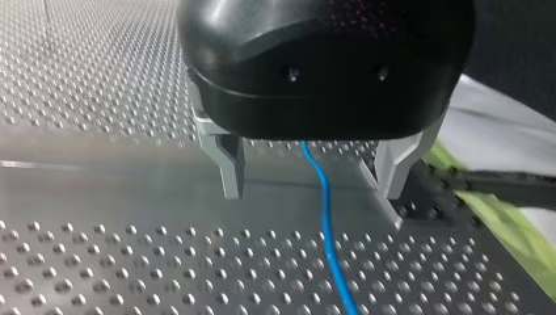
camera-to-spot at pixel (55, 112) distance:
38.7 cm
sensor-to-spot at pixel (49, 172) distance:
31.0 cm
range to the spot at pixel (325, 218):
33.3 cm
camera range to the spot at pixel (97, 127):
37.8 cm
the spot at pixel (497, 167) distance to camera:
49.3 cm
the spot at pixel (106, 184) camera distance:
31.2 cm
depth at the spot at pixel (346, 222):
33.5 cm
